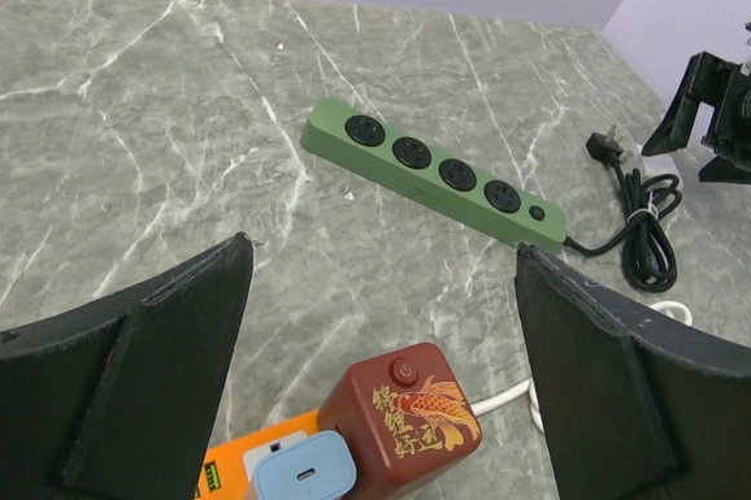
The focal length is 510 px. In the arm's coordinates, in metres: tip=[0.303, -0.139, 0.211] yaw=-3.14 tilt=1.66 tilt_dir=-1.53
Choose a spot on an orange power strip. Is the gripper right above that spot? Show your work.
Orange power strip: at (224, 479)
Spot straight below the gripper: (271, 441)
Gap right in the picture: about -0.019 m
Gap up in the picture: about -0.021 m
Picture right, in the arm's axes = (cos(yaw), sin(yaw)) = (cos(-3.14), sin(-3.14)) = (-1.000, -0.002)
Picture up, in the arm's axes = (-sin(yaw), cos(yaw)) = (0.002, -1.000)
Move = gap right * picture right + gap up * picture up = -0.019 * (-1.000, -0.002) + (-0.021) * (0.002, -1.000) = (0.019, 0.021) m
New position = tip + move = (0.303, -0.139) + (0.019, 0.021) = (0.322, -0.118) m
Length of the move = sqrt(0.019^2 + 0.021^2) = 0.028 m
Lined up (within 0.02 m)? 0.028 >= 0.02, so no
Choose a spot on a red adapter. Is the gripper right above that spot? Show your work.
Red adapter: at (399, 408)
Spot straight below the gripper: (271, 441)
Gap right in the picture: about 0.046 m
Gap up in the picture: about 0.001 m
Picture right, in the arm's axes = (cos(yaw), sin(yaw)) = (cos(-3.14), sin(-3.14)) = (-1.000, -0.002)
Picture up, in the arm's axes = (-sin(yaw), cos(yaw)) = (0.002, -1.000)
Move = gap right * picture right + gap up * picture up = 0.046 * (-1.000, -0.002) + 0.001 * (0.002, -1.000) = (-0.046, -0.001) m
New position = tip + move = (0.303, -0.139) + (-0.046, -0.001) = (0.257, -0.140) m
Length of the move = sqrt((-0.046)^2 + (-0.001)^2) = 0.046 m
Lined up (within 0.02 m)? 0.046 >= 0.02, so no
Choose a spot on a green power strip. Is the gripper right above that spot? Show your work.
Green power strip: at (365, 146)
Spot straight below the gripper: (271, 441)
Gap right in the picture: about 0.031 m
Gap up in the picture: about 0.238 m
Picture right, in the arm's axes = (cos(yaw), sin(yaw)) = (cos(-3.14), sin(-3.14)) = (-1.000, -0.002)
Picture up, in the arm's axes = (-sin(yaw), cos(yaw)) = (0.002, -1.000)
Move = gap right * picture right + gap up * picture up = 0.031 * (-1.000, -0.002) + 0.238 * (0.002, -1.000) = (-0.031, -0.238) m
New position = tip + move = (0.303, -0.139) + (-0.031, -0.238) = (0.272, -0.377) m
Length of the move = sqrt((-0.031)^2 + (-0.238)^2) = 0.240 m
Lined up (within 0.02 m)? 0.240 >= 0.02, so no
